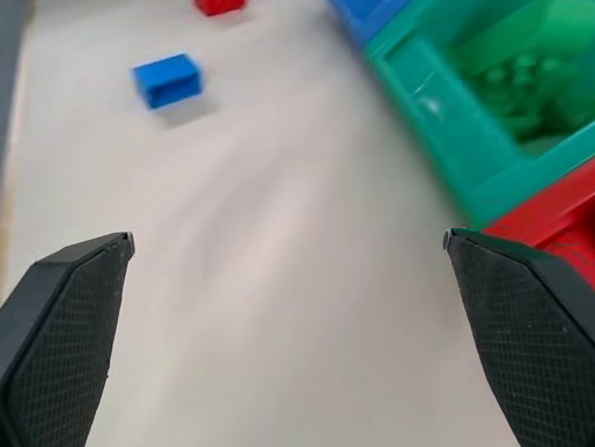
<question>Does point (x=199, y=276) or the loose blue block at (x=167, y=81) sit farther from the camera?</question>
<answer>the loose blue block at (x=167, y=81)</answer>
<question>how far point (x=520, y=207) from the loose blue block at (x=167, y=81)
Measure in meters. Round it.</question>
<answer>0.18 m</answer>
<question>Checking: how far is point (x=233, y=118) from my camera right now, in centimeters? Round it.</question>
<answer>25 cm</answer>
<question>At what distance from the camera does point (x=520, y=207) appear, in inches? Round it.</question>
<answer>7 in</answer>
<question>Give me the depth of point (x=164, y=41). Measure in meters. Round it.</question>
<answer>0.30 m</answer>
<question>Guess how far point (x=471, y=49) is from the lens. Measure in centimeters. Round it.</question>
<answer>24 cm</answer>
